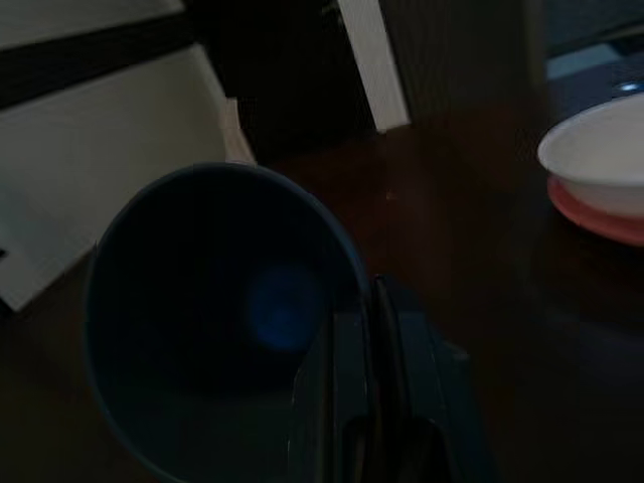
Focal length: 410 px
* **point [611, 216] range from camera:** 29 centimeters
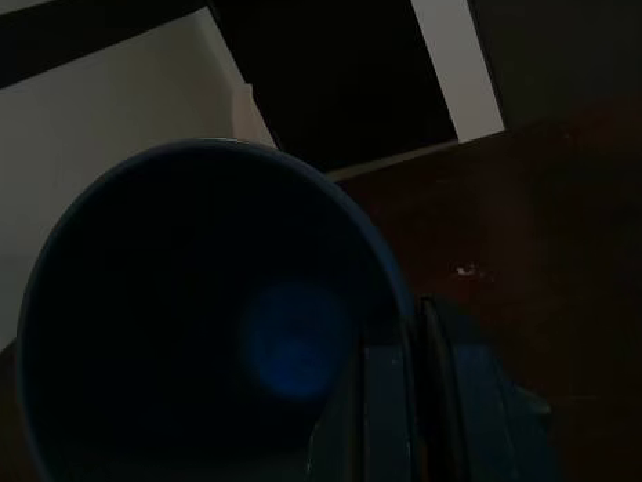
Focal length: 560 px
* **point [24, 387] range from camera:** 12 centimeters
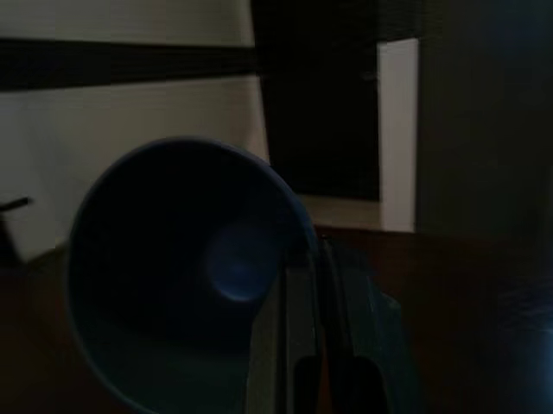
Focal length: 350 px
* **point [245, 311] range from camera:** 15 centimeters
